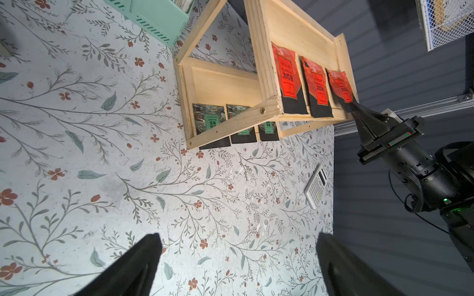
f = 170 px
Q: which direction should the robot hand go, and how much, to face the end red tea bag at (315, 74) straight on
I need it in cm. Format: JSON Use signs: + is left and down.
A: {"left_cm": -12.4, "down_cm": -6.6}
Q: Forward gap along the tool axis between gripper tips and the end red tea bag at (315, 74) (cm)? Format: JSON
A: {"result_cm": 22.2}
Q: Is the rearmost red tea bag at (341, 89) on the gripper's right or left side? Format: JSON
A: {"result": "right"}
Q: By how much should the gripper move forward to bring its tips level with the rearmost red tea bag at (341, 89) (cm)? Format: JSON
A: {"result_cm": 27.6}
